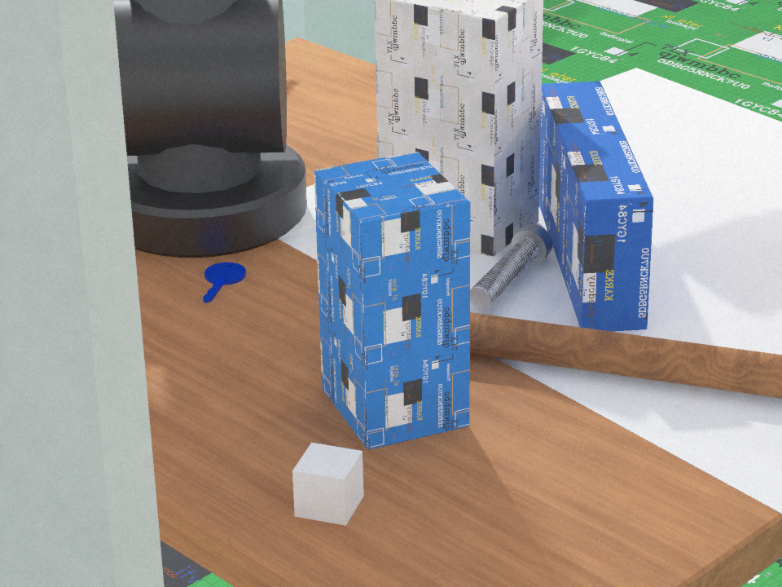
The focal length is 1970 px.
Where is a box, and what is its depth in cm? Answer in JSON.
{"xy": [393, 297], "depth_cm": 105.6}
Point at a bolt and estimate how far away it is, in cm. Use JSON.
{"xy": [511, 264], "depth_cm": 124.8}
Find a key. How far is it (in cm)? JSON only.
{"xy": [222, 277], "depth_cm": 127.4}
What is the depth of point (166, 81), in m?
1.264
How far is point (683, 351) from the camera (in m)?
1.136
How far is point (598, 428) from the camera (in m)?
1.110
